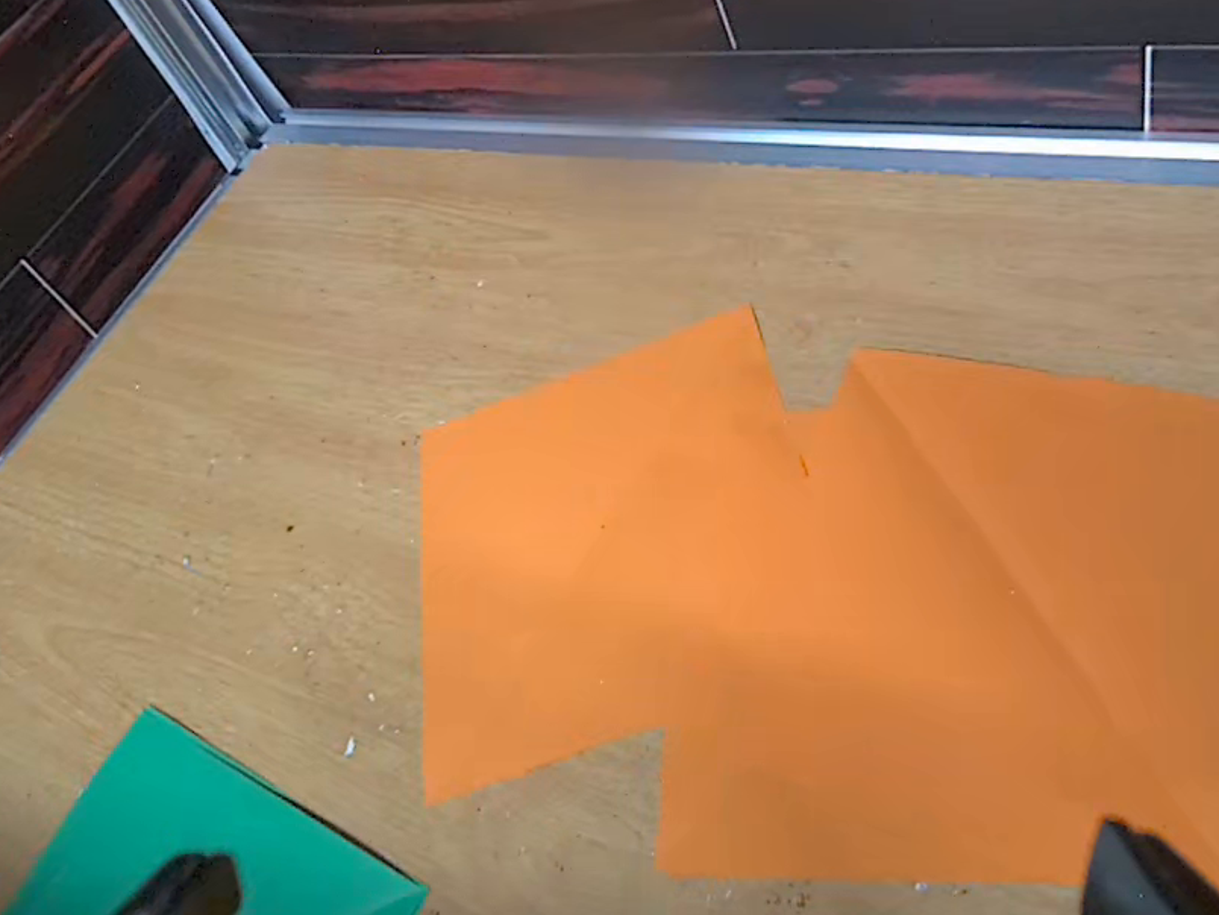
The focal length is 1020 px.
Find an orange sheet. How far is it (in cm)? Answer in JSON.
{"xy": [948, 607], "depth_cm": 40.0}
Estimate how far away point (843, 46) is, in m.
0.574
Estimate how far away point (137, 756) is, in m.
0.483
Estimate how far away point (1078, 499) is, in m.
0.410
